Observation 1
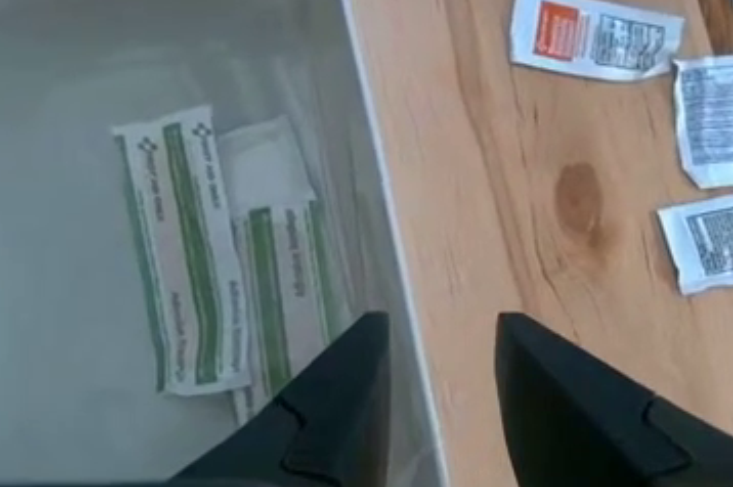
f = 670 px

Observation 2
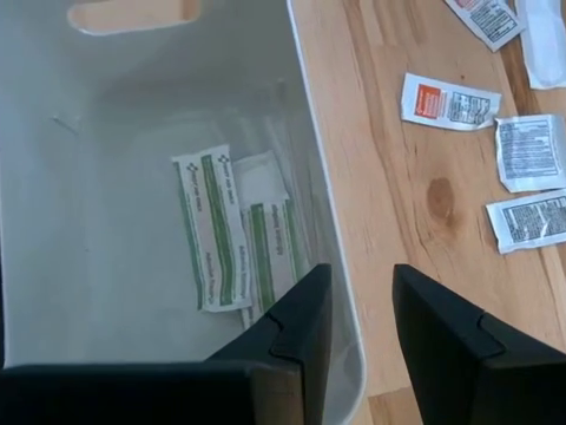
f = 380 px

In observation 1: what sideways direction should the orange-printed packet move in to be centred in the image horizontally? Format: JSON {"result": "left"}
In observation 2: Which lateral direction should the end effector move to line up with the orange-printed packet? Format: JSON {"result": "right"}
